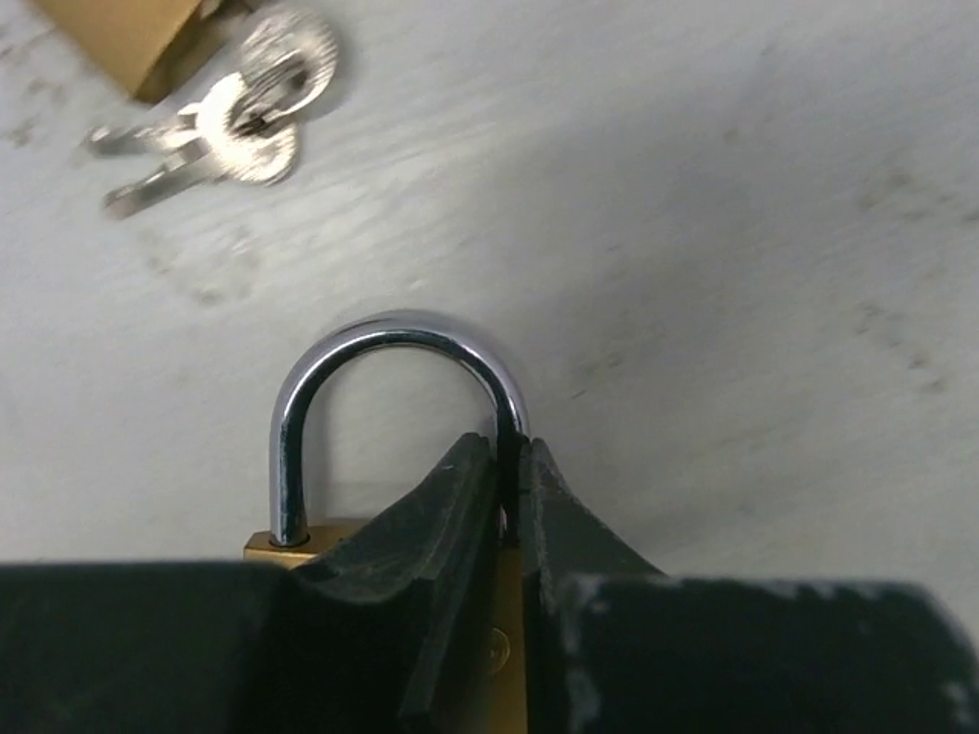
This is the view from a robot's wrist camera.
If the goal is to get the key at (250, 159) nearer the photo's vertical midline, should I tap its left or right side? left
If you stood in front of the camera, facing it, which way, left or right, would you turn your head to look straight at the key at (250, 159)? right
